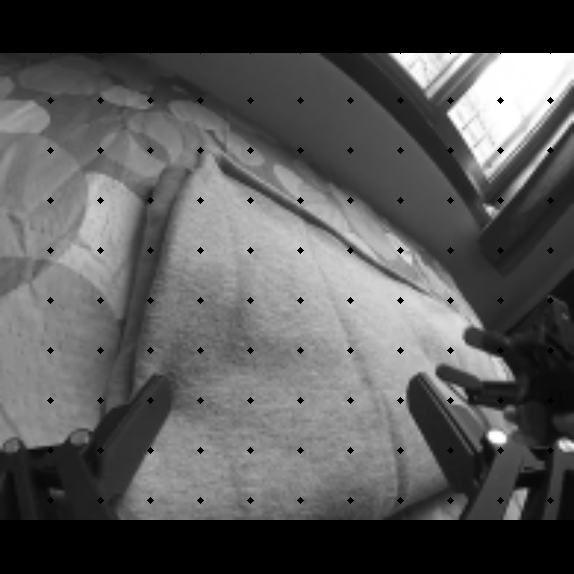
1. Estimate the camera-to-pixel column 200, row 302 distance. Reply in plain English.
Its depth is about 13.2 centimeters.
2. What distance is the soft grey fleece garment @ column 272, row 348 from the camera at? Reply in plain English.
Around 14.4 centimeters.
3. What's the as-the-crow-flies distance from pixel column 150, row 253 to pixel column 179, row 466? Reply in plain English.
About 10.8 centimeters.
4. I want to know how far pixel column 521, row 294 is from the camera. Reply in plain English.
About 156.2 centimeters from the camera.
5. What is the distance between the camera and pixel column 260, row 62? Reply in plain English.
Its depth is about 46.2 centimeters.
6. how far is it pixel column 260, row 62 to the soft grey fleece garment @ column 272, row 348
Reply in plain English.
Estimated: 59.3 centimeters.
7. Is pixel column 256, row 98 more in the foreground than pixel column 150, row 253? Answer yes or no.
no
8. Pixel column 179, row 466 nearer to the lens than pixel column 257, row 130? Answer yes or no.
yes
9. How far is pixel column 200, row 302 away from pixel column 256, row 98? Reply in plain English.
Estimated: 56.8 centimeters.
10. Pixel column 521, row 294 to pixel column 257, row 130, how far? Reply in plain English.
Around 207.3 centimeters, point to point.
